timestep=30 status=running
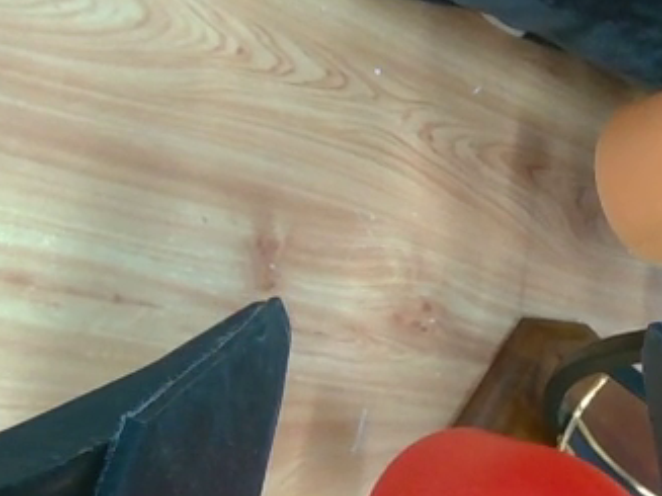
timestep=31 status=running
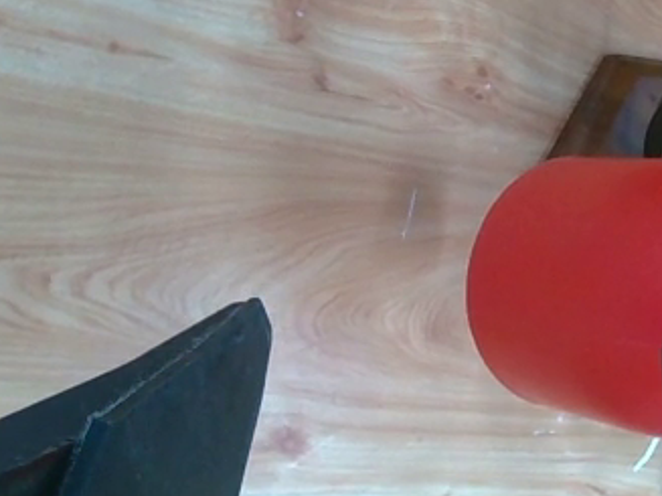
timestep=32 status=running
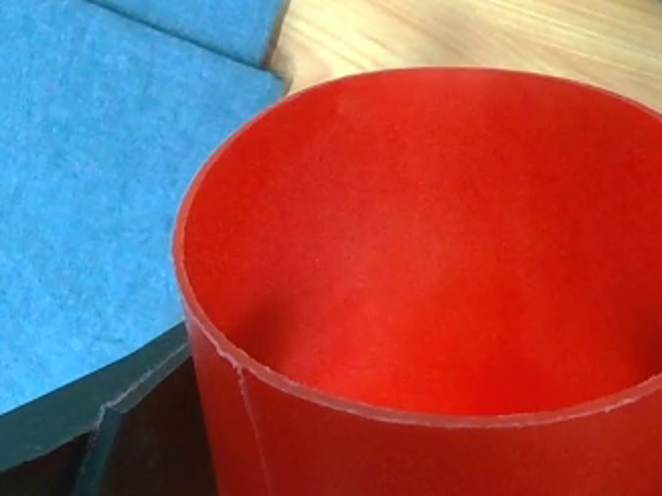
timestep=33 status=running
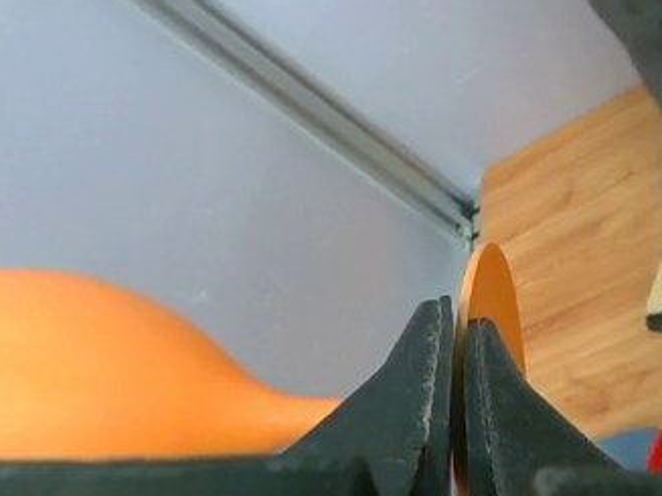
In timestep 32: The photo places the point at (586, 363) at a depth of 14 cm.
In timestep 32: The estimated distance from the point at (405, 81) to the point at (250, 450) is 7 cm.
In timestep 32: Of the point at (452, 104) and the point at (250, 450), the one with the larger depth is the point at (452, 104).
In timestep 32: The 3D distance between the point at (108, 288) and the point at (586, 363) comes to 17 cm.
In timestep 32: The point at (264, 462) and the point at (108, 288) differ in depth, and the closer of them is the point at (264, 462).
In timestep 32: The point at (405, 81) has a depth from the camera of 13 cm.
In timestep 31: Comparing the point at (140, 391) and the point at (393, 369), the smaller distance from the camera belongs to the point at (140, 391).
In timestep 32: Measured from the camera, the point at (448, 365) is 16 cm away.
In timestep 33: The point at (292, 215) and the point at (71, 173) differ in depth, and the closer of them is the point at (71, 173).
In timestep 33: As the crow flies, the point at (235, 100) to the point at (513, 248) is 26 cm.
